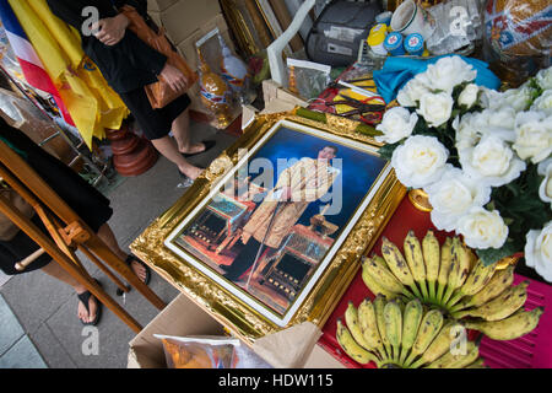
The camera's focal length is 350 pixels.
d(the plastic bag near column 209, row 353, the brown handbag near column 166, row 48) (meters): 0.854
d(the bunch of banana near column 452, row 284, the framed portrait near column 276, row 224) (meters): 0.312
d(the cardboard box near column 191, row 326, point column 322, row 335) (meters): 0.332
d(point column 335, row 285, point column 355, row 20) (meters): 0.831
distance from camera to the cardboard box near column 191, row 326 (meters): 0.765
